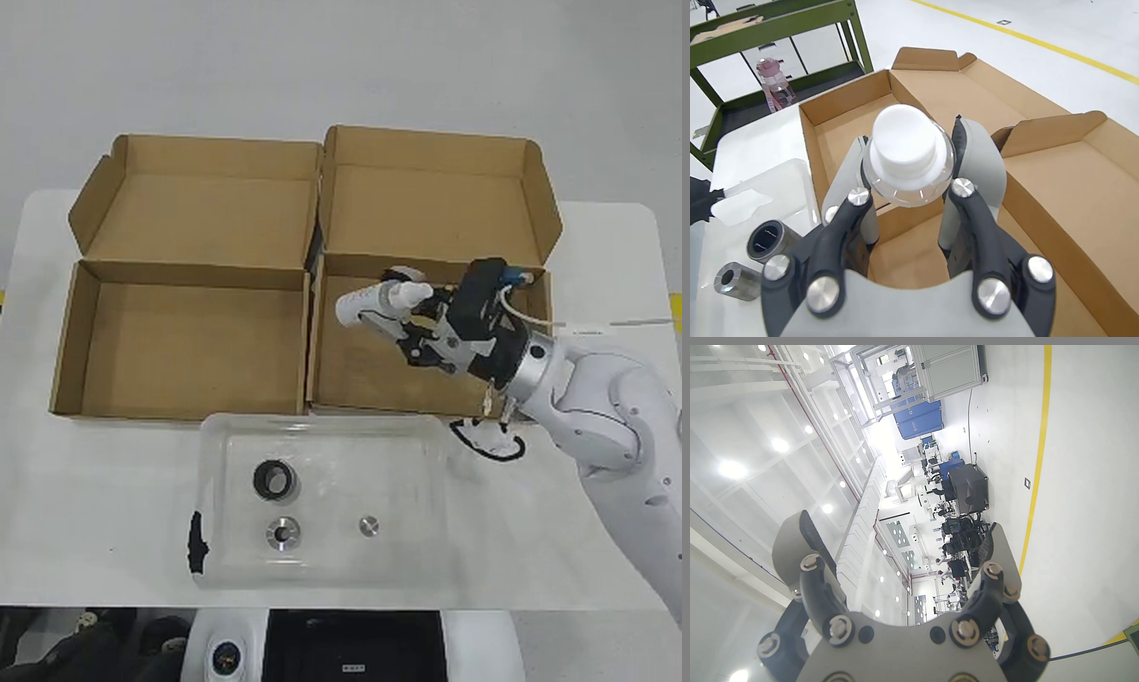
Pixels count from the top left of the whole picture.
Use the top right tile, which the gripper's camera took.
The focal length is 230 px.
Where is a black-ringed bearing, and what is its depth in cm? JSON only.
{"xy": [766, 240], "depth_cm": 30.0}
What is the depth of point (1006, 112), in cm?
46.0
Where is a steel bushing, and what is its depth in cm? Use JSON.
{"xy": [733, 281], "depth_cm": 26.9}
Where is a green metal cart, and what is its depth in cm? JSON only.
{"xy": [740, 38], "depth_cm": 60.2}
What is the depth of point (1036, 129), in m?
0.32
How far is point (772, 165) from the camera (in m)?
0.47
